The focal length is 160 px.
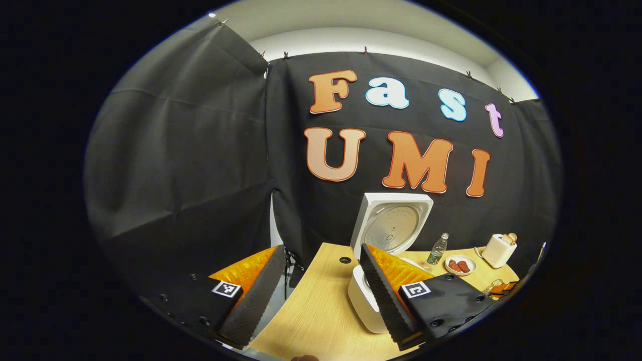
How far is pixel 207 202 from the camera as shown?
484 millimetres

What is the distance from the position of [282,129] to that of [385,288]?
97.2 cm

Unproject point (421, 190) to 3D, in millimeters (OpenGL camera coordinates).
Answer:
(499, -47, -689)

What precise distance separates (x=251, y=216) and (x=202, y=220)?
0.313 metres

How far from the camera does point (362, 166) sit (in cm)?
77.4

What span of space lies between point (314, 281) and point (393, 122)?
87.7 centimetres

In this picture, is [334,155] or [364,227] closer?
[364,227]

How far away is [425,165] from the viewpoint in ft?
2.168

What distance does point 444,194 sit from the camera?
64.9 centimetres

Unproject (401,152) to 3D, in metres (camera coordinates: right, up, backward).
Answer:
(0.387, 0.164, -0.692)

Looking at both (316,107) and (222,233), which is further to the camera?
(316,107)

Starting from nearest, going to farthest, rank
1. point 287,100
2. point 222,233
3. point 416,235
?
point 416,235 < point 222,233 < point 287,100

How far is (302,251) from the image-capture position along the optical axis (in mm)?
1100

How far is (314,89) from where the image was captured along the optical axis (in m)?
0.791

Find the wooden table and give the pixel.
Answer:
[321, 311]

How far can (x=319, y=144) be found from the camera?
2.754 ft

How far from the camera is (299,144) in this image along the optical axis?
91.0 cm

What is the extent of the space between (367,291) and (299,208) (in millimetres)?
780
